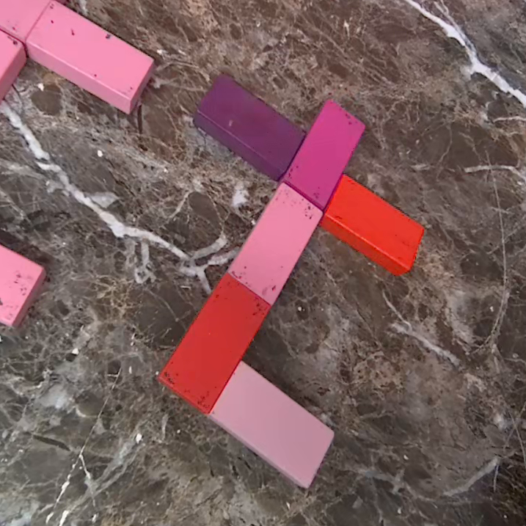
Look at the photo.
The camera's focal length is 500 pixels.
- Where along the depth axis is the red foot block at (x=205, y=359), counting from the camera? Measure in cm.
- 24.6 cm
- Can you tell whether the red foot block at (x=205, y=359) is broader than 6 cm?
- no
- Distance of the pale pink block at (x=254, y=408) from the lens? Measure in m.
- 0.246 m
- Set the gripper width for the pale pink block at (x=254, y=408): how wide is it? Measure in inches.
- 1.2 in
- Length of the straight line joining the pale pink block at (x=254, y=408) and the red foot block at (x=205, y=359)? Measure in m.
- 0.033 m
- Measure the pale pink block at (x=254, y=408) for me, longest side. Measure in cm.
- 6.0 cm
